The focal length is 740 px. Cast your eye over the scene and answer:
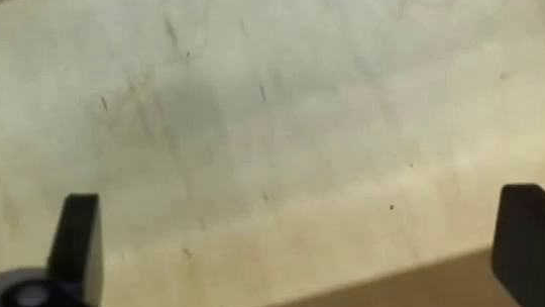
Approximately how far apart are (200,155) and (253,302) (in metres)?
0.083

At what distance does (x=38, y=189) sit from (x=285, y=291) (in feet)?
0.444

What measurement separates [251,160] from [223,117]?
2.6 centimetres

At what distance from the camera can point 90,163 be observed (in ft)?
1.161

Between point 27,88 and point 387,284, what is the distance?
206 mm

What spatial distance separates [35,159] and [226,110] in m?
0.096

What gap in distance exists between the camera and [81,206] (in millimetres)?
143

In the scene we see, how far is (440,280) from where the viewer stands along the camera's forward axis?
0.396 m

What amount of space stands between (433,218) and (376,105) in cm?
6.6

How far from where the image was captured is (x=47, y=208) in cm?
35.8

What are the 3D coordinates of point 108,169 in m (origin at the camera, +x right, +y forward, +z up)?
(-0.081, 0.356, -0.008)

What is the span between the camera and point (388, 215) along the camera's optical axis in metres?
0.383

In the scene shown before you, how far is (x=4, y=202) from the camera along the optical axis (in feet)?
1.156

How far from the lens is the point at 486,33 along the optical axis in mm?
363

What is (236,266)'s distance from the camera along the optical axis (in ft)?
1.240

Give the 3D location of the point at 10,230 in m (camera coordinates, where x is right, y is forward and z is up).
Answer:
(-0.131, 0.357, -0.039)

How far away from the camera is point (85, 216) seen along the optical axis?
14.0 cm

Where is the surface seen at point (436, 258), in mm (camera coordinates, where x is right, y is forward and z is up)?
(81, 392, -53)
